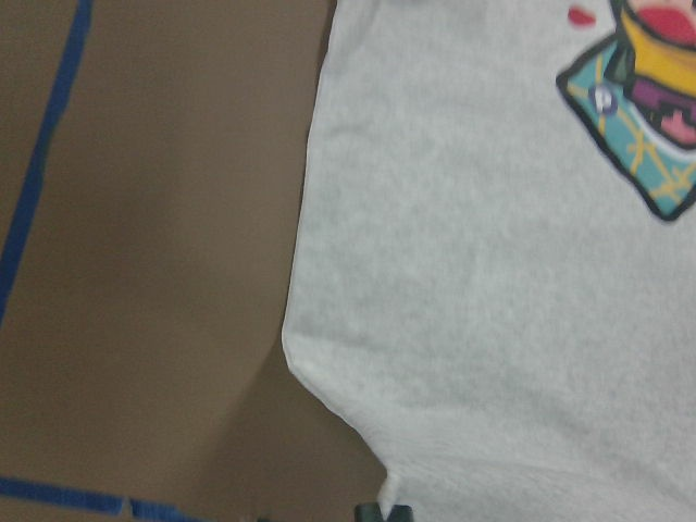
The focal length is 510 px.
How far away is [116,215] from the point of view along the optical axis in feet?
0.992

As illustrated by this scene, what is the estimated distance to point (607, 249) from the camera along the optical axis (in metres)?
0.372

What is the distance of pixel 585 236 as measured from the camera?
370 mm

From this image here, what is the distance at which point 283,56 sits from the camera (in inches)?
13.16

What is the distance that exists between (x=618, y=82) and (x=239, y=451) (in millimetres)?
382

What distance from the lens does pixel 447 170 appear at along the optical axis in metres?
0.352

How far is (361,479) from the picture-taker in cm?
31.7

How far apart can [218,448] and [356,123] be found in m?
0.224

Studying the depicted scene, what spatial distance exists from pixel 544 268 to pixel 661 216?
0.360 ft

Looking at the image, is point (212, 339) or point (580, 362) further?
point (580, 362)

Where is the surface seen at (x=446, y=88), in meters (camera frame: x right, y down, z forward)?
(0.069, -0.124, 0.357)

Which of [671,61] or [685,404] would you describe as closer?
[685,404]

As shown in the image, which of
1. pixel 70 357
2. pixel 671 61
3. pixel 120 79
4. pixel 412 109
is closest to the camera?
pixel 70 357

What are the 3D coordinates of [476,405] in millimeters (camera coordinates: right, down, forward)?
(85, 94, 336)

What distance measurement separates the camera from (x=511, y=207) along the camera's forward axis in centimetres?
36.0

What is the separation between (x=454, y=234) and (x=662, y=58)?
23.4 cm

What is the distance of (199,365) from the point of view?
30.4 centimetres

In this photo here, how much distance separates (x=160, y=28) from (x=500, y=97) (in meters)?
0.236

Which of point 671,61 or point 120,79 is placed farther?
point 671,61

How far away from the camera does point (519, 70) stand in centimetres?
37.1

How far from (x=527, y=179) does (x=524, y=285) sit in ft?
0.251

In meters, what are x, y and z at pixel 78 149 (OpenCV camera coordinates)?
(-0.161, -0.068, 0.301)

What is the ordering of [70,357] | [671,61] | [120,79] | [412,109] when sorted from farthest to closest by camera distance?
[671,61] → [412,109] → [120,79] → [70,357]
